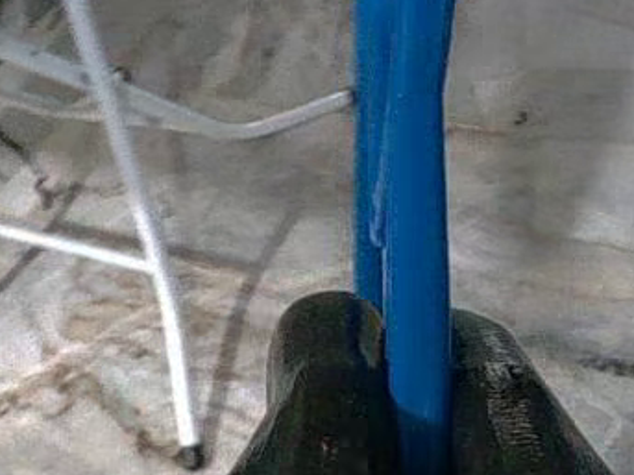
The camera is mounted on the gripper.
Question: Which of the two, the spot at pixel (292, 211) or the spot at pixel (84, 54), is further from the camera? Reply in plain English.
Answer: The spot at pixel (292, 211) is farther.

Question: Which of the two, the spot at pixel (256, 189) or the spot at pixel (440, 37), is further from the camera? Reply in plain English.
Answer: The spot at pixel (256, 189) is farther.

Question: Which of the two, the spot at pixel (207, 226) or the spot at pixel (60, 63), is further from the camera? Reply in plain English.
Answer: The spot at pixel (207, 226) is farther.

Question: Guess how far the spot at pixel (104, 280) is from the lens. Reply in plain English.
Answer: I'd say 43.8 inches.

